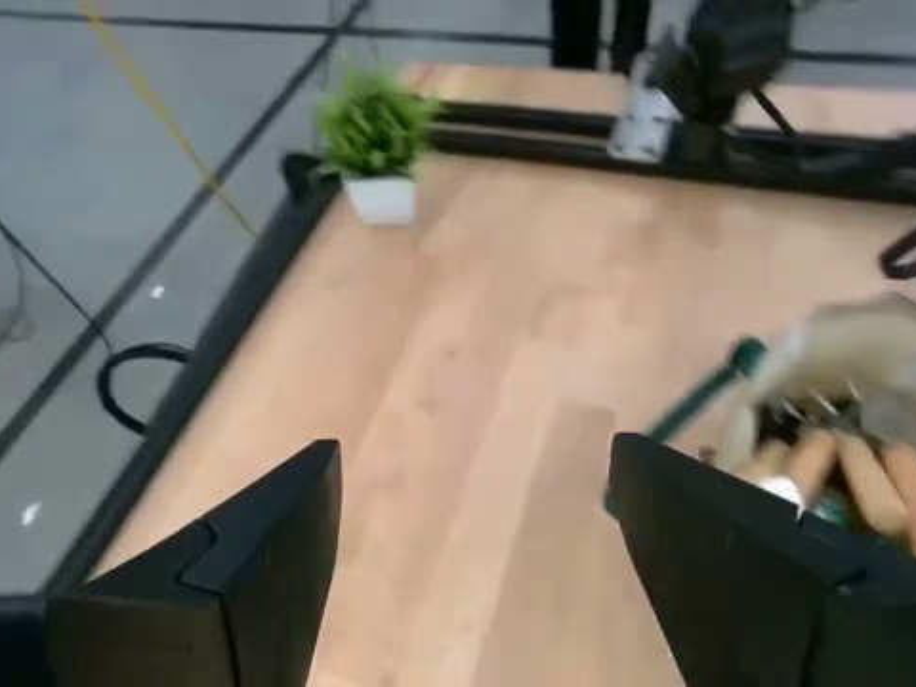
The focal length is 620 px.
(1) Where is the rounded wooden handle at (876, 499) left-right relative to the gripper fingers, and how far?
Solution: 8.2in right.
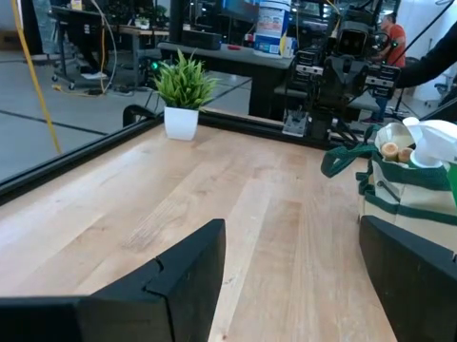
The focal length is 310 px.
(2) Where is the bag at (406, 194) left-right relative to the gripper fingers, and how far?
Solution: 4.8in right.
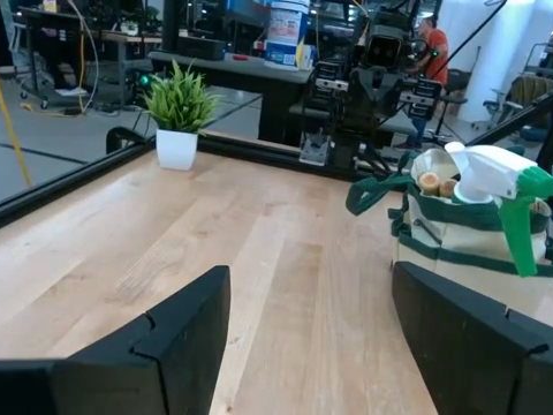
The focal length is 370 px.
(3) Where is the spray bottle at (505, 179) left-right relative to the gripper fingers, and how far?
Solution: 5.2in right.
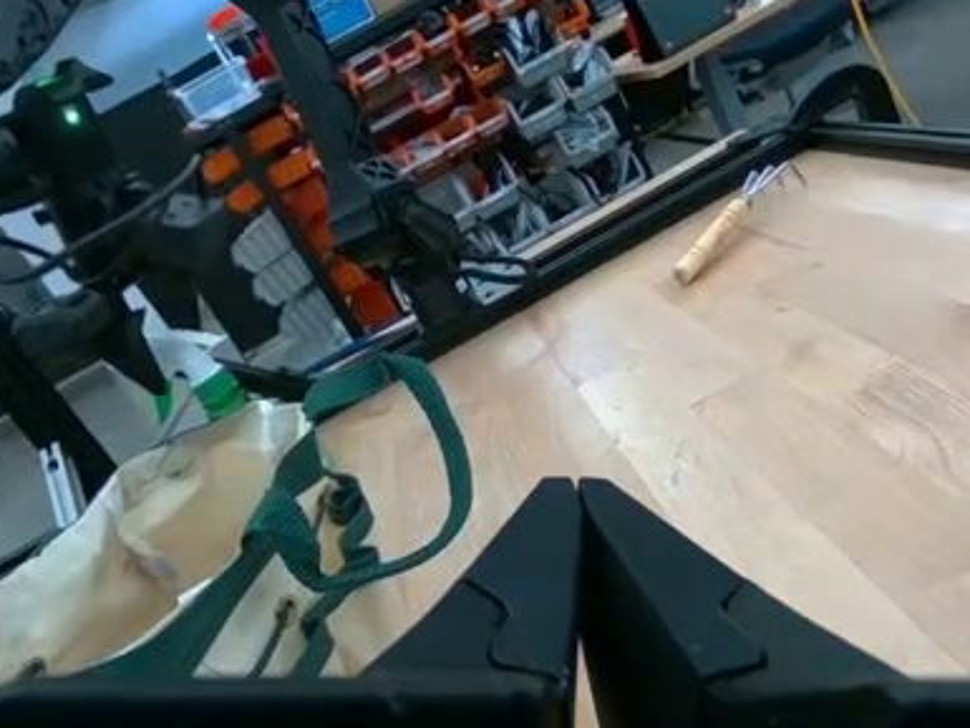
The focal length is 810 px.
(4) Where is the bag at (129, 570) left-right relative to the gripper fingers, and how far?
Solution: 6.8in left.
